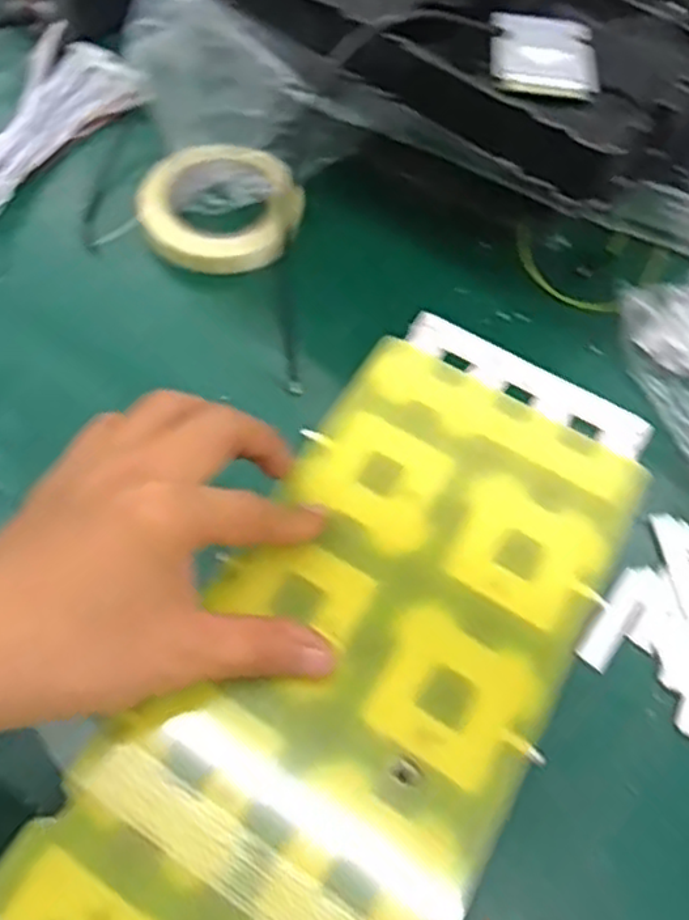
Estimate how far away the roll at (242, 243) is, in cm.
62.8
